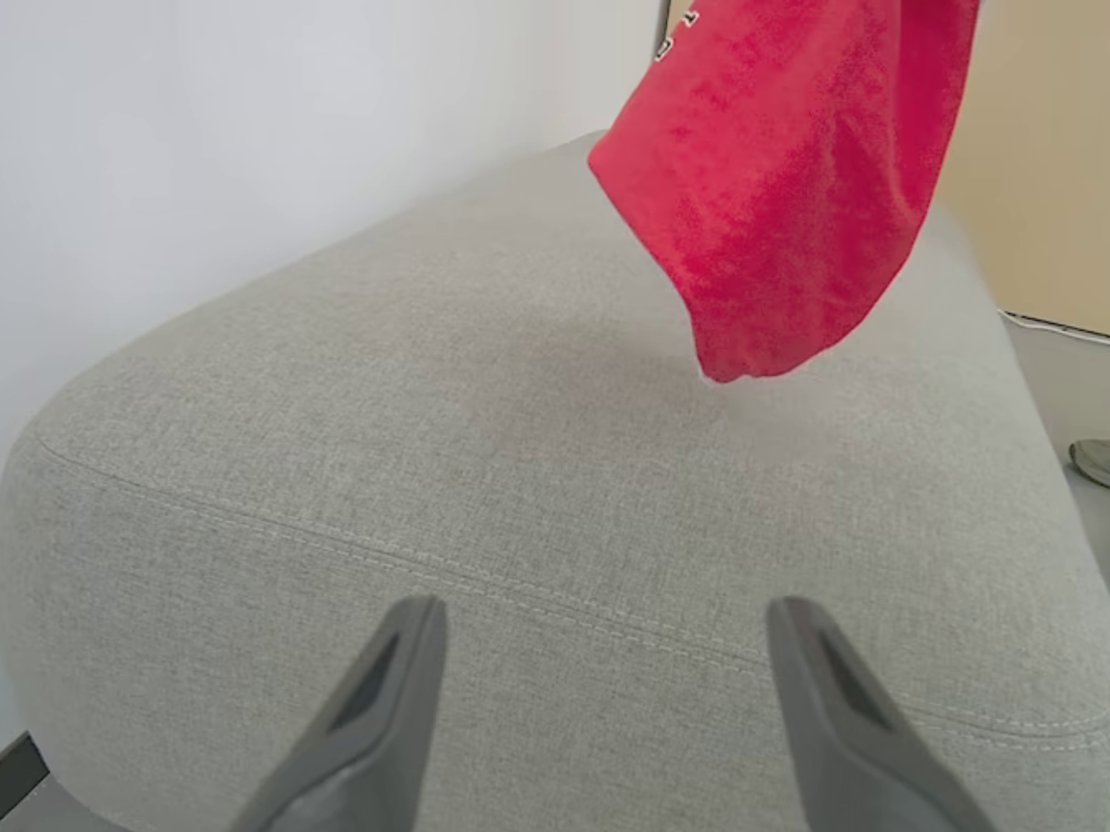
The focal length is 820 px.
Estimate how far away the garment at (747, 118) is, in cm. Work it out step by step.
Physical span ≈ 10.4 cm
Endpoints: (639, 84), (937, 180)
Span in the image = √((937 - 639)² + (180 - 84)²) = 313 px
Depth = focal length · physical span / span in the image = 820 · 10.4 / 313 = 27.2 cm
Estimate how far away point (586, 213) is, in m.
0.623
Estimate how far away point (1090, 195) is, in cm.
155.8
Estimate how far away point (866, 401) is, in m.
0.423
